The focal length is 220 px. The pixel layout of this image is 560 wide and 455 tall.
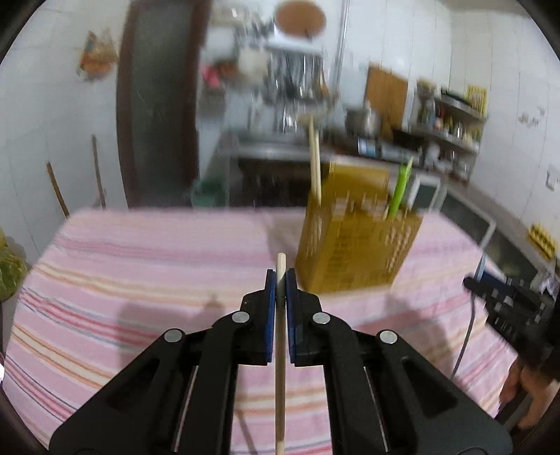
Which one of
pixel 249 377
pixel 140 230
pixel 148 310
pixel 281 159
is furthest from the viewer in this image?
pixel 281 159

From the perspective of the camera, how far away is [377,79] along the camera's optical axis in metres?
1.287

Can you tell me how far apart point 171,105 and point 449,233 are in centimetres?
162.5

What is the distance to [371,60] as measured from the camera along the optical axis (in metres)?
1.209

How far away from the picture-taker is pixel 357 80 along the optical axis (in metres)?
1.292

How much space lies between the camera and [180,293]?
25.1 cm

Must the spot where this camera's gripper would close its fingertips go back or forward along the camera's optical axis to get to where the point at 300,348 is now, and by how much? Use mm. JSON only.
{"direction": "back", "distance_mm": 63}

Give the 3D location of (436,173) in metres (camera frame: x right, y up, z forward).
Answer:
(1.205, 0.382, 1.307)

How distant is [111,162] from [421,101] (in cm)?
265.8

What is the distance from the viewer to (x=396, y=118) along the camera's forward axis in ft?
4.872

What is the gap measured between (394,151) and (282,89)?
2.556ft

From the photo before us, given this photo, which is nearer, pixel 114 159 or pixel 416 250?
pixel 416 250

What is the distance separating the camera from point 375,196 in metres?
0.307

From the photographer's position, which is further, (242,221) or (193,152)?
(193,152)

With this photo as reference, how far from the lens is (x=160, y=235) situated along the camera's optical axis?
13.38 inches

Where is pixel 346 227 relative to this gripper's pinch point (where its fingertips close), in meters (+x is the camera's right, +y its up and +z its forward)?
(0.073, 0.030, 0.099)

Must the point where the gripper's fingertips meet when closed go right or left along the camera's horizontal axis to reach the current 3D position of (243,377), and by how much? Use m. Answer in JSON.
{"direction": "left", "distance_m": 0.037}

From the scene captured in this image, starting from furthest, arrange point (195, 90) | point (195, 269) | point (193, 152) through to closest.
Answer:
point (193, 152) > point (195, 90) > point (195, 269)

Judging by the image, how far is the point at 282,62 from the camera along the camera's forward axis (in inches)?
43.71

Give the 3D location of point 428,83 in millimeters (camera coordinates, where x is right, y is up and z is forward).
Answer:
(1283, 1203, 1241)

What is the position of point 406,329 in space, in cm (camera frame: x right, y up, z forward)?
(17.4, -14.6, 23.4)

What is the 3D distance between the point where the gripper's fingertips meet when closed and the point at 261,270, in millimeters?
185

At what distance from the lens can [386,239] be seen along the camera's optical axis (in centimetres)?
25.3

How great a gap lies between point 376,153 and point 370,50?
0.953 m

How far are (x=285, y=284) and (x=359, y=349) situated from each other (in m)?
0.056

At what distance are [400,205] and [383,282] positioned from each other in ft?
0.402
